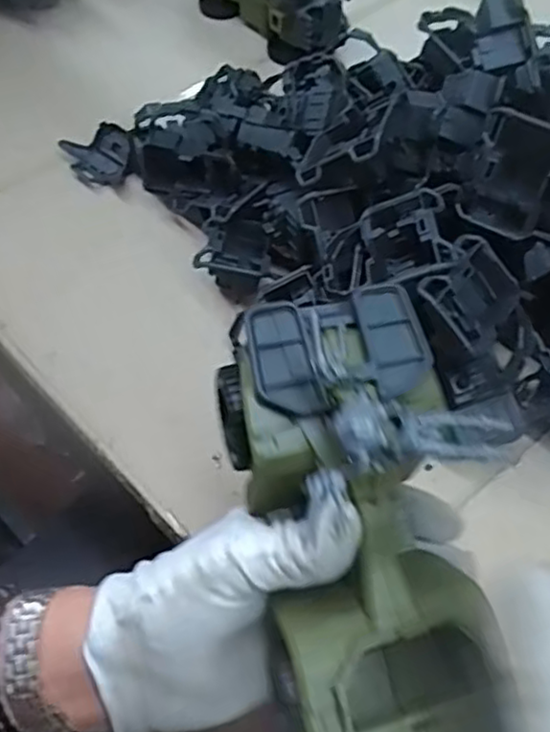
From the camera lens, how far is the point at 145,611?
0.867 feet

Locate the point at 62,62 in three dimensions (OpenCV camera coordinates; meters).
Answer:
(-0.220, -0.316, 0.690)

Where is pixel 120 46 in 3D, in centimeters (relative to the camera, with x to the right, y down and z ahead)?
(-16.3, -33.9, 69.8)

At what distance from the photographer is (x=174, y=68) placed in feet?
2.266

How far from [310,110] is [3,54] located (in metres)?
0.380

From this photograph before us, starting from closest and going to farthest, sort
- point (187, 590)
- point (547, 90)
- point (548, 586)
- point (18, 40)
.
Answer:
1. point (548, 586)
2. point (187, 590)
3. point (547, 90)
4. point (18, 40)

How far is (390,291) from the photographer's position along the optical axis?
26.5 cm

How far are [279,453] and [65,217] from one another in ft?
1.135

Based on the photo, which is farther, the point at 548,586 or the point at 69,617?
the point at 69,617

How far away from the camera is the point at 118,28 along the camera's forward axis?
0.707 m

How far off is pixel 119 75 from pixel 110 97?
0.080ft

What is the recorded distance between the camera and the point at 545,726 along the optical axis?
0.598 feet

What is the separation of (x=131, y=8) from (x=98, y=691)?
0.684 metres

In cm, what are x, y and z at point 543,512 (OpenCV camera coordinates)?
(15.4, 8.3, 38.0)

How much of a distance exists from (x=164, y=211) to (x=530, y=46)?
0.920 ft

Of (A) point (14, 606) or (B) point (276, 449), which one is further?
(A) point (14, 606)

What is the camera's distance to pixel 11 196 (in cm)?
52.6

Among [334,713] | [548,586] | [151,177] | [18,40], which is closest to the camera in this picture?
[548,586]

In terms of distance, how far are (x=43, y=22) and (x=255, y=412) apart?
0.595 m

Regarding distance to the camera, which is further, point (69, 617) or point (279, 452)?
point (69, 617)

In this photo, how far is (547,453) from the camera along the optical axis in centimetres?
39.8

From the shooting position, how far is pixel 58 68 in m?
0.694

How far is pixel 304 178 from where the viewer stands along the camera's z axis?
0.403 m
